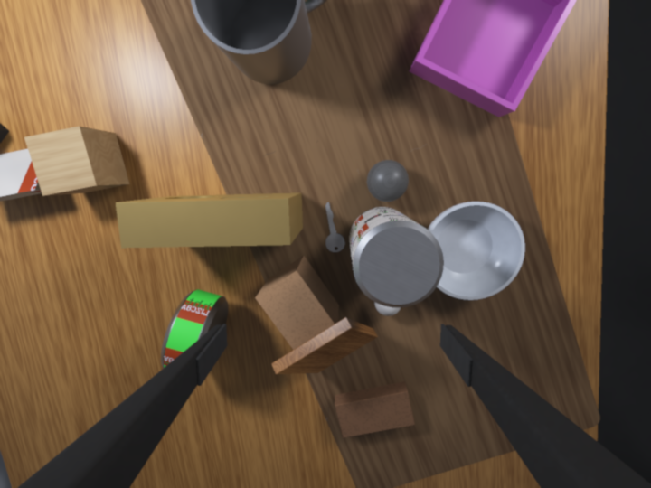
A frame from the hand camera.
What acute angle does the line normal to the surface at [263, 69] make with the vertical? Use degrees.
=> Around 90 deg.
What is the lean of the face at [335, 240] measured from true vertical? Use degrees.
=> Around 90 deg.
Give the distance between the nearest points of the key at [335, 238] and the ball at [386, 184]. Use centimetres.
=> Around 4.4 cm.
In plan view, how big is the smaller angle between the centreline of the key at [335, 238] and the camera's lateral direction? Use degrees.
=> Around 71 deg.
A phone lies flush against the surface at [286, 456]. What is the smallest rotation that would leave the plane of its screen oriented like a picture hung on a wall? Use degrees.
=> Around 90 deg.
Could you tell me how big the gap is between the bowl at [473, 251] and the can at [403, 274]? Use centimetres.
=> Around 0.4 cm.
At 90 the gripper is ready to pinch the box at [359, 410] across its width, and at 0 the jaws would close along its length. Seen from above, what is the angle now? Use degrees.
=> Around 13 deg.
